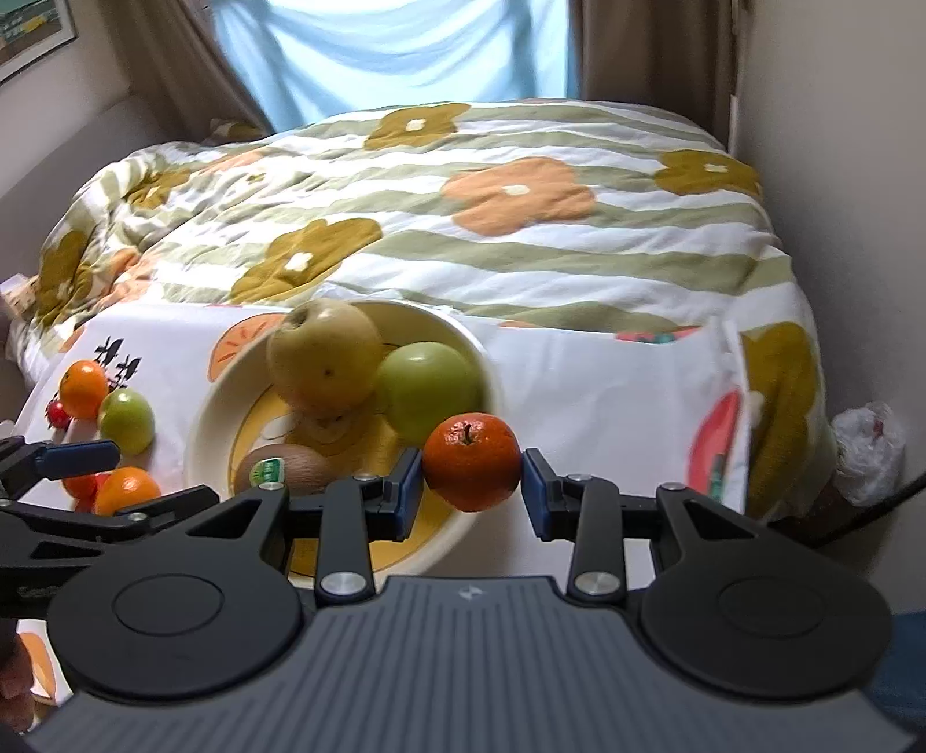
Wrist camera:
Someone says the tangerine @ (470, 459) is nearer to the camera than the green apple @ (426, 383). Are they right? Yes
Would it be accurate to say the green apple is farther from the camera than the tangerine @ (470, 459)? Yes
